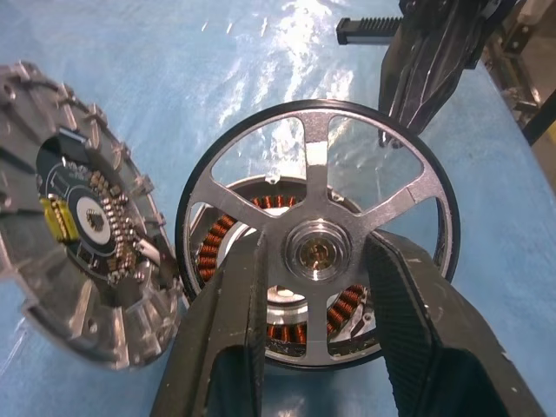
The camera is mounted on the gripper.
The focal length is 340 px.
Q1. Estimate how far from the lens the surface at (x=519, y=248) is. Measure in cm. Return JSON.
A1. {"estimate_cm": 20.4}

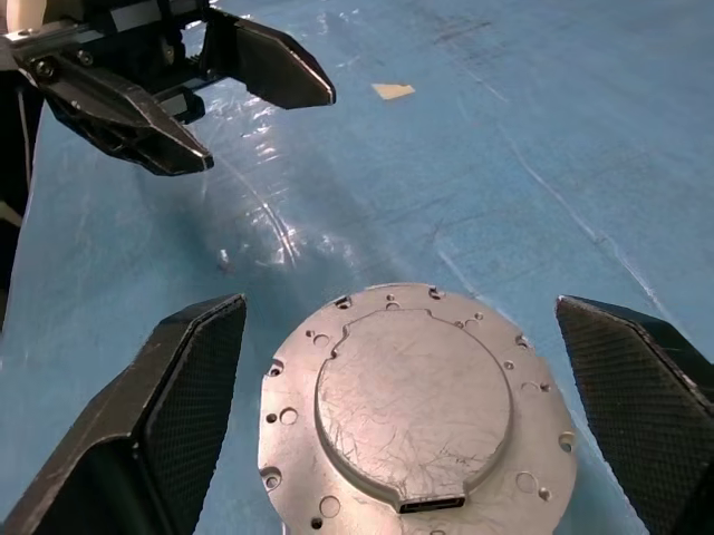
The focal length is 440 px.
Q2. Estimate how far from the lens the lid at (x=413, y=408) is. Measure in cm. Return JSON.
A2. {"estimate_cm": 11.1}

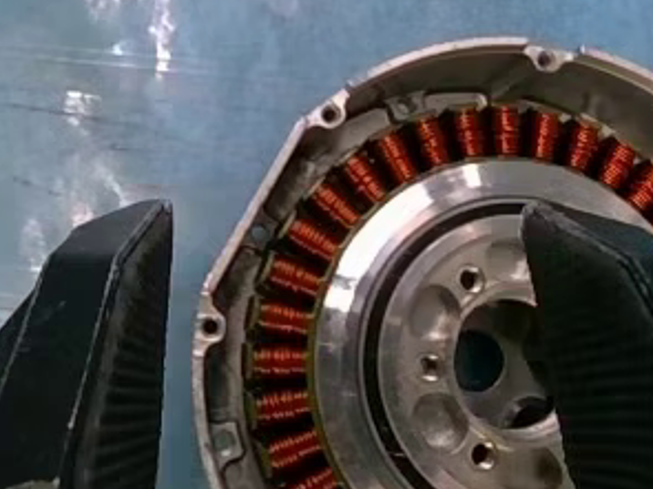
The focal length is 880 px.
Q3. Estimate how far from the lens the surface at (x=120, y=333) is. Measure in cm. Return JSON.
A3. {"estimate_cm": 7.3}

